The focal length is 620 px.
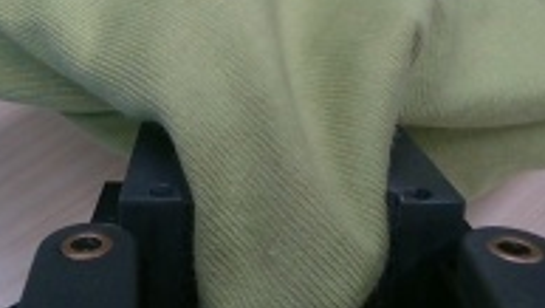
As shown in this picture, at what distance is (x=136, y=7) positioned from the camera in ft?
0.285

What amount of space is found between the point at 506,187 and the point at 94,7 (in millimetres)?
200

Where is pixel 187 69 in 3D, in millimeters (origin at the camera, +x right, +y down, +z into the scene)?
(-11, -11, 81)

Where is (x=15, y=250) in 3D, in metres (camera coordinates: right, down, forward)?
(-0.091, 0.034, 0.211)

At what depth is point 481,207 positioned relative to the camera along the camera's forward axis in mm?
240

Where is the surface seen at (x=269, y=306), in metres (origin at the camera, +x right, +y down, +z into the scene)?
(-0.001, 0.019, 0.078)

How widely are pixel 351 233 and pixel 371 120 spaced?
0.049 ft

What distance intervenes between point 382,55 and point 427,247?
26mm

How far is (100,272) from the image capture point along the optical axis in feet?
0.219

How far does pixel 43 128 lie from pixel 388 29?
0.187 m

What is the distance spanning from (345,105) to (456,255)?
23mm

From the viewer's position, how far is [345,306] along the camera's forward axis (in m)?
0.078

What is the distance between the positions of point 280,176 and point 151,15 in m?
0.030

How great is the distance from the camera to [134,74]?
0.081 meters

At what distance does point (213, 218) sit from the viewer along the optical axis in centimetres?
7.8

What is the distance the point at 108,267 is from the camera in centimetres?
6.8

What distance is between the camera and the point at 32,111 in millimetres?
246

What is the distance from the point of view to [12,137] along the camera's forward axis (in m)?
0.238
